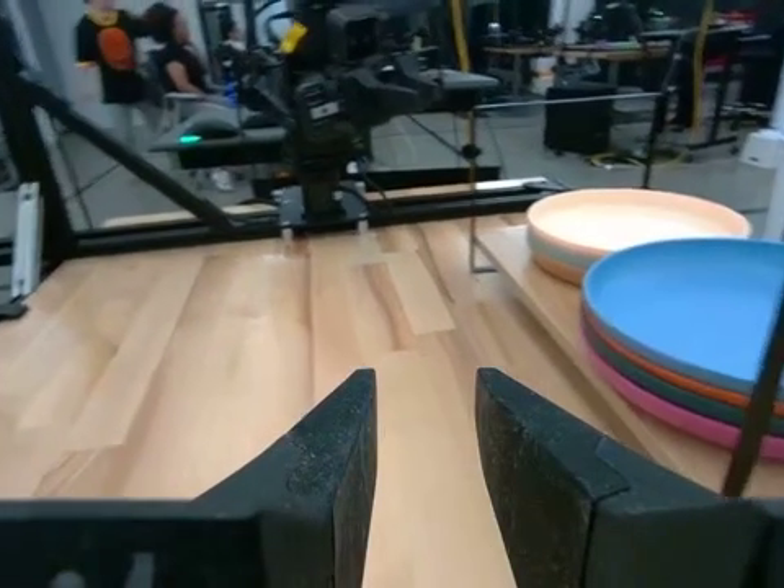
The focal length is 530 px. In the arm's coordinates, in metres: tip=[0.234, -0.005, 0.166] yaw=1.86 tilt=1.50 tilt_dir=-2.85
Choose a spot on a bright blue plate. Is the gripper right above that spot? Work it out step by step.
Bright blue plate: pixel (681, 294)
Spot straight below the gripper: below the image
Offset right in the image ~ 0.199 m
Offset up in the image ~ 0.255 m
Image right, in the arm's axes = (cos(yaw), sin(yaw)) = (cos(1.86), sin(1.86)) = (-0.285, 0.958)
Image up, in the arm's axes = (-sin(yaw), cos(yaw)) = (-0.958, -0.285)
Move = offset right * image right + offset up * image up = 0.199 * (-0.285, 0.958) + 0.255 * (-0.958, -0.285) = (-0.301, 0.118) m
Target = tip + move = (0.234, -0.005) + (-0.301, 0.118) = (-0.067, 0.113) m
Length of the move = sqrt((-0.301)**2 + 0.118**2) = 0.323 m
Lined up (within 0.02 m)? 0.323 >= 0.02, so no
